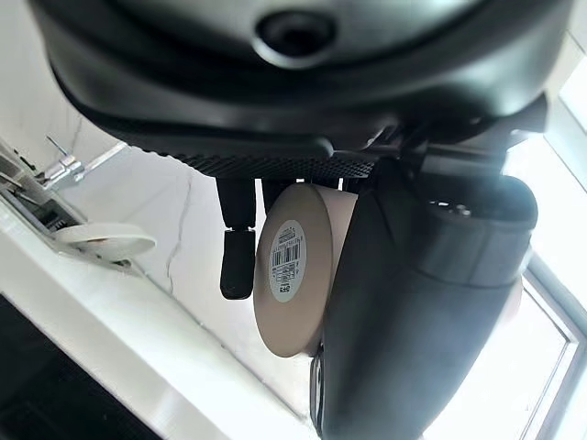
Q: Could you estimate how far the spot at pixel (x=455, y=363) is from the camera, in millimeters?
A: 68
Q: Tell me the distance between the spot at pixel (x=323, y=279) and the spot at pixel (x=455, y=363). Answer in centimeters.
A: 4.0
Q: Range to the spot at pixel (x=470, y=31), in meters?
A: 0.042
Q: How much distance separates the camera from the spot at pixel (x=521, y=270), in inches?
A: 2.4
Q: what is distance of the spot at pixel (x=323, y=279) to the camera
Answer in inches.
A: 3.4
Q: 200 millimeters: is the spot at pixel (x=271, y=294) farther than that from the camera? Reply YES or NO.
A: NO
